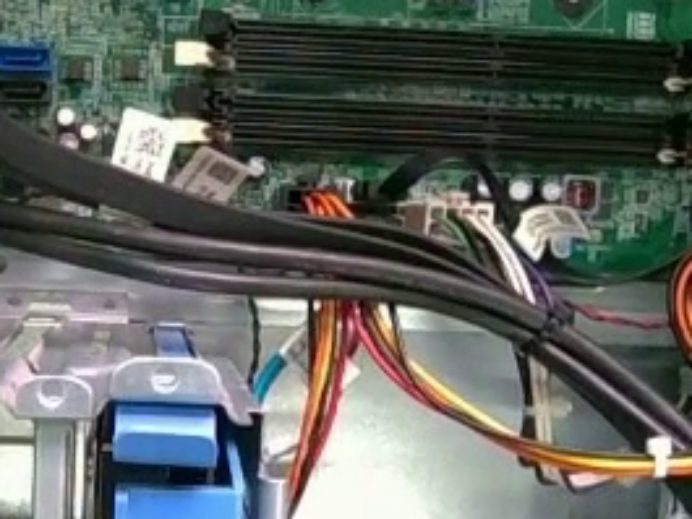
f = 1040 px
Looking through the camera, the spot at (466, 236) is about 290 millimetres away.
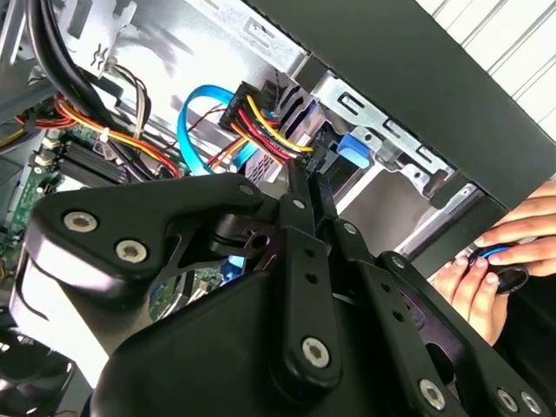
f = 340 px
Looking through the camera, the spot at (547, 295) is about 585 millimetres away.
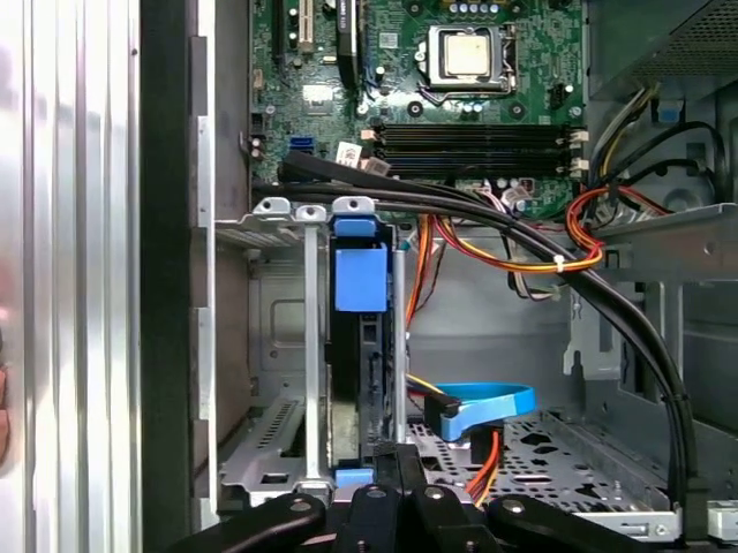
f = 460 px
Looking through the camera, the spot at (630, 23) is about 294 millimetres away.
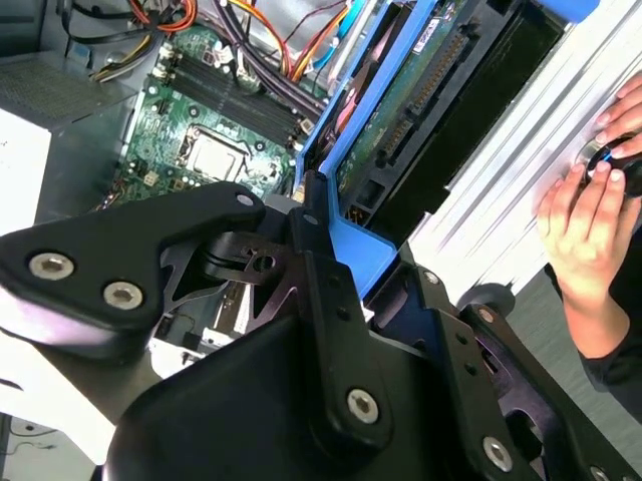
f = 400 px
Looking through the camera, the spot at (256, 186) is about 444 millimetres away.
